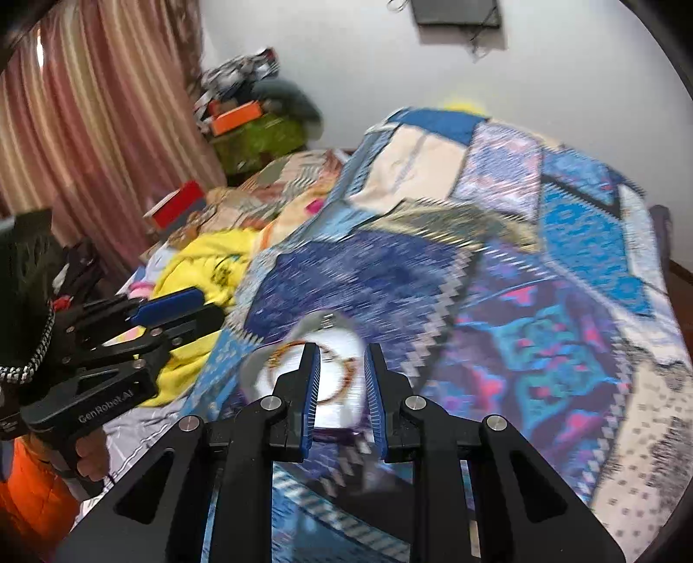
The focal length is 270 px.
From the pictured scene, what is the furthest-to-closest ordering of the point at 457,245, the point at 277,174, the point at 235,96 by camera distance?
the point at 235,96 → the point at 277,174 → the point at 457,245

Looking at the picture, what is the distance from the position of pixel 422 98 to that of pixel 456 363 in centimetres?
138.2

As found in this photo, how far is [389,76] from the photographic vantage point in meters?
1.054

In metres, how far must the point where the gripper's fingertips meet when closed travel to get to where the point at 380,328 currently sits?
0.106

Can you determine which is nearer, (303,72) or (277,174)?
(277,174)

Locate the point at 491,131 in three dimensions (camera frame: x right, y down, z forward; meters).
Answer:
(0.377, -0.382, 0.496)

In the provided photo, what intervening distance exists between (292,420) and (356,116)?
5.379 feet

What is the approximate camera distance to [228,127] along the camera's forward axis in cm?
120.2

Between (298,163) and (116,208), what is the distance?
3.916 feet

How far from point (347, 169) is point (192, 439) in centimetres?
55.6

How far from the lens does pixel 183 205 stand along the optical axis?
1.007m

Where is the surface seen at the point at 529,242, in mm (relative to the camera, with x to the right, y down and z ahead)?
(250, -57, 279)

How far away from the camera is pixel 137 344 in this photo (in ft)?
0.355

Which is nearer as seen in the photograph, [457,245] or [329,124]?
[457,245]

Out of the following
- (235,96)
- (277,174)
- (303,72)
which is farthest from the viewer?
(303,72)

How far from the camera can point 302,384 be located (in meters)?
0.091

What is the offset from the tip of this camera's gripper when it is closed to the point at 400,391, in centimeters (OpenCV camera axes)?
(2.0, -0.1, -4.5)

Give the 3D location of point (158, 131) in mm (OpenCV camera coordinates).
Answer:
(-1151, -994, 1211)

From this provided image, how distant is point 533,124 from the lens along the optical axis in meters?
0.828

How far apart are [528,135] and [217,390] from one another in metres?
0.799

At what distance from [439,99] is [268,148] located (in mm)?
983

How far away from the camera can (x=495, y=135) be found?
0.488 meters

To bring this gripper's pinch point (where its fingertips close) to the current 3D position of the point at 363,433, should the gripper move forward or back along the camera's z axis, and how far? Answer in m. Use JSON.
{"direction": "forward", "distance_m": 0.045}

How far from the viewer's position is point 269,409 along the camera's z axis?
75 mm

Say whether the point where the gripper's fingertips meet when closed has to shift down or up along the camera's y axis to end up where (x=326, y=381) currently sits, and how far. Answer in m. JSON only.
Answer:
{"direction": "down", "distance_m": 0.032}

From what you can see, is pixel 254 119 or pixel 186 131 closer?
pixel 254 119

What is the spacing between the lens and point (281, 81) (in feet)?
3.883
